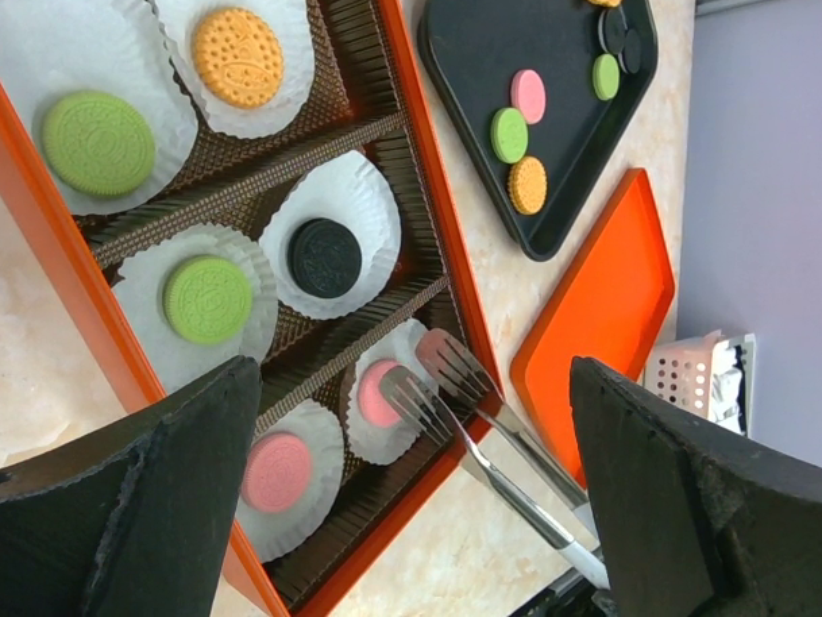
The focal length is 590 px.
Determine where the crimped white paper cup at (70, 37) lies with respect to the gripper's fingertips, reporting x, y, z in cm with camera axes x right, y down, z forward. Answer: (-14.3, -12.7, 9.3)
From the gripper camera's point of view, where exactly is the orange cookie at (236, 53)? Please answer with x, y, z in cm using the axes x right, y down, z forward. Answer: (-8.7, -12.0, 28.9)
